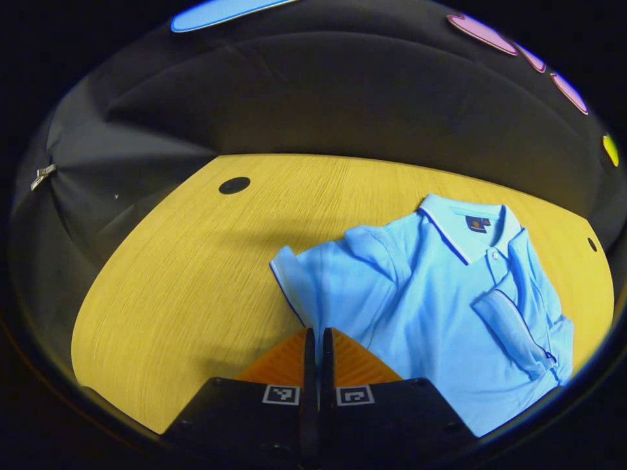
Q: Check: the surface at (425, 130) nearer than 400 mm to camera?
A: Yes.
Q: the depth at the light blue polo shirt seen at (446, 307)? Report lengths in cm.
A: 14.9 cm.
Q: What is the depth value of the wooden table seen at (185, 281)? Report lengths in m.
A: 0.187 m.
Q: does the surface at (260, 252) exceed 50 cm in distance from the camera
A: No.
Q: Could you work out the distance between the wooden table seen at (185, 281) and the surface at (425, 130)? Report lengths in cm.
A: 39.0 cm.
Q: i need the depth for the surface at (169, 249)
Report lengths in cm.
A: 22.0 cm.
